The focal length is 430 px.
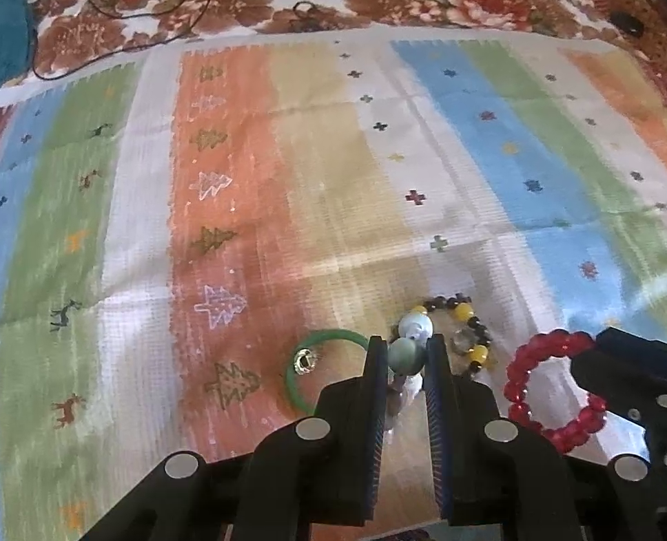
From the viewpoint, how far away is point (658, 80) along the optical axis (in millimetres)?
587

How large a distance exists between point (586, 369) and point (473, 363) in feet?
0.533

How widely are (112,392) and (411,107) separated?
1.446 ft

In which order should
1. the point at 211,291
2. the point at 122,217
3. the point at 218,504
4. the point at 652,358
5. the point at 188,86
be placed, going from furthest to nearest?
the point at 188,86 → the point at 122,217 → the point at 211,291 → the point at 652,358 → the point at 218,504

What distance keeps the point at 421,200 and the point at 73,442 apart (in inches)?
14.68

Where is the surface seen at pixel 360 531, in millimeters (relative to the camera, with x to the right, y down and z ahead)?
(11, 172, 241)

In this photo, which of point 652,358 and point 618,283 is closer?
point 652,358

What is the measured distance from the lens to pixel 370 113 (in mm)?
471

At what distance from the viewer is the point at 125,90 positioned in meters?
0.488

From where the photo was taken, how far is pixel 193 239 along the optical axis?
36.5cm

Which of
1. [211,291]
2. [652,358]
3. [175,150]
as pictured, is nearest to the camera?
[652,358]

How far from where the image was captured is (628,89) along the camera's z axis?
1.909ft

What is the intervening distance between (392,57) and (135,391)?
537 millimetres

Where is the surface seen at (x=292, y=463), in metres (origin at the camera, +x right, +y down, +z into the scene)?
(-0.008, 0.035, 0.072)

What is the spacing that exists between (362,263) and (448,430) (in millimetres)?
280

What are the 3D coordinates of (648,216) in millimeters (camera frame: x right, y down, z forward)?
(376, -62, 404)

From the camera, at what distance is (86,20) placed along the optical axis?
1.942 feet

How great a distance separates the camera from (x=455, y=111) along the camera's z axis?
0.486 meters

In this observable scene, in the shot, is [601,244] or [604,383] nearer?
[604,383]

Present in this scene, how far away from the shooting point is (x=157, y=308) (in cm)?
32.6

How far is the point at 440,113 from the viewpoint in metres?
0.482

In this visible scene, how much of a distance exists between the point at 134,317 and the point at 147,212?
4.40 inches

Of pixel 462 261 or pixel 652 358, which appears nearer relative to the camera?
pixel 652 358
